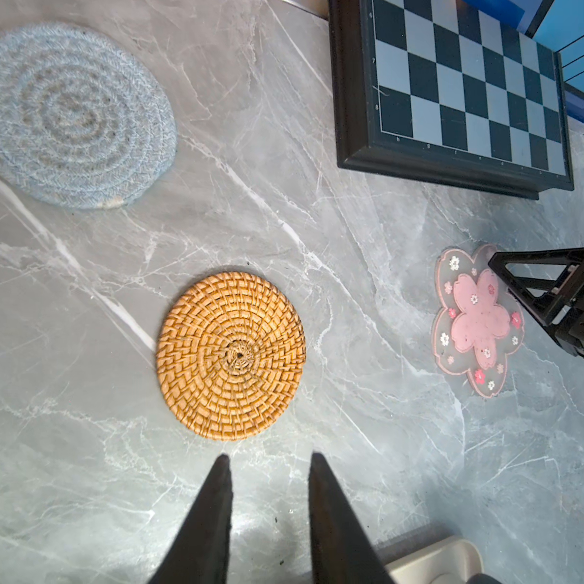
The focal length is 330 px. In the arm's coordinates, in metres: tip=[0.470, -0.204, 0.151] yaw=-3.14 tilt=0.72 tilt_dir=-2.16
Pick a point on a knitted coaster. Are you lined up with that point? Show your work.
Knitted coaster: pixel (71, 113)
Going straight down, the gripper lands at: (178, 393)
Gap right in the picture ≈ -0.066 m
Gap up in the picture ≈ 0.157 m
Picture right, in the arm's axes = (cos(yaw), sin(yaw)) = (cos(-3.14), sin(-3.14)) = (-1.000, -0.002)
Picture up, in the arm's axes = (-sin(yaw), cos(yaw)) = (0.002, -1.000)
Move = gap right × picture right + gap up × picture up = -0.066 × (-1.000, -0.002) + 0.157 × (0.002, -1.000) = (0.066, -0.157) m
New position = tip + move = (0.470, -0.204) + (0.066, -0.157) = (0.536, -0.361) m
Distance to move = √(0.066² + (-0.157)²) = 0.170 m
Lined up (within 0.02 m)? 0.170 ≥ 0.02, so no
